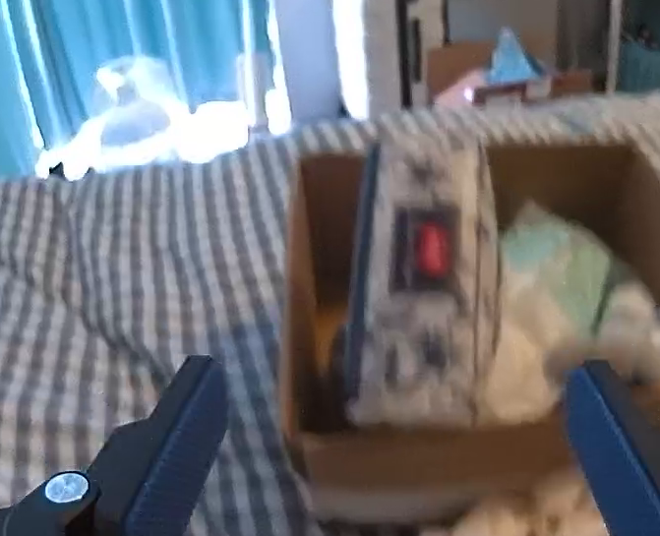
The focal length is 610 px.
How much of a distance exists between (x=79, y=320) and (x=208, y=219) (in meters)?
0.137

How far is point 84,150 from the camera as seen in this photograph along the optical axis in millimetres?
1609

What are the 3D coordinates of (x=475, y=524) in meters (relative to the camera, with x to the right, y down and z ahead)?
(0.061, 0.113, 0.243)

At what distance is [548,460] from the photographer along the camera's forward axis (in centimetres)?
24.4

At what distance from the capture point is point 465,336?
0.212 metres

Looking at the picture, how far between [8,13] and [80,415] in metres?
2.017

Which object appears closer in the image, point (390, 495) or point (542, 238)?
point (390, 495)

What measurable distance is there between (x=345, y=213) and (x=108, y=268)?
210mm

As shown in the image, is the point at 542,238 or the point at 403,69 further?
the point at 403,69

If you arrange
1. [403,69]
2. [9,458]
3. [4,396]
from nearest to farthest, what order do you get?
[9,458], [4,396], [403,69]

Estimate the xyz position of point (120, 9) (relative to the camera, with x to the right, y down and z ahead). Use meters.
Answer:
(-0.788, -0.924, 1.995)

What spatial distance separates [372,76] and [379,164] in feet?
5.579

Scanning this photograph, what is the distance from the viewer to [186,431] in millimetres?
97

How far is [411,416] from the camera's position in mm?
212

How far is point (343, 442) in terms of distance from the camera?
0.225 metres

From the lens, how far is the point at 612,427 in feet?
0.295

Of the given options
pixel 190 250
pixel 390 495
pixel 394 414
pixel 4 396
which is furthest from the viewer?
pixel 190 250

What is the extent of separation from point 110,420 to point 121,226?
21.5 cm

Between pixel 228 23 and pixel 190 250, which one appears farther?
pixel 228 23

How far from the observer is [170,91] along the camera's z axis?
204.5cm

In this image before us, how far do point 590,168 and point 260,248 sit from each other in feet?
0.820

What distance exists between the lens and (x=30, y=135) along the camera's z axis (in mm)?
1972

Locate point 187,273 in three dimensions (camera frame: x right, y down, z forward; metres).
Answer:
(-0.109, 0.006, 0.459)
